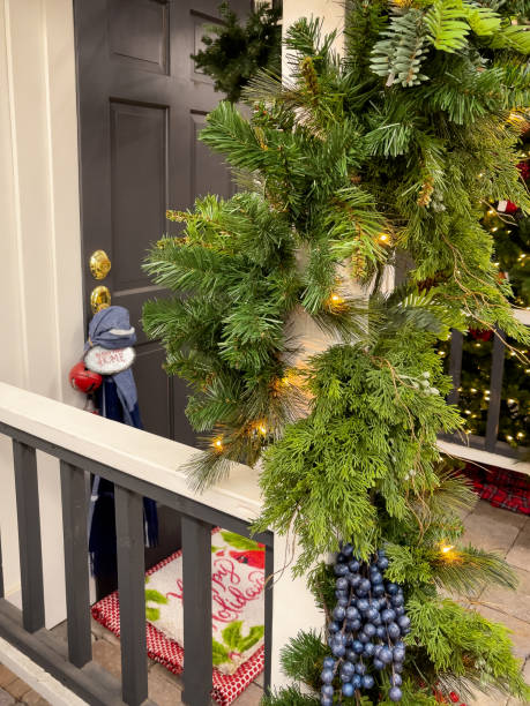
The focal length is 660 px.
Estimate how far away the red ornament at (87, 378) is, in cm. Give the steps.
Endpoints: (71, 368), (98, 389)
True span ≈ 10.9 cm
Span in pixels = √((98 − 71)² + (389 − 368)²) = 34 px
Depth = focal length × true span / span in pixels = 660 × 10.9 / 34 = 211.6 cm
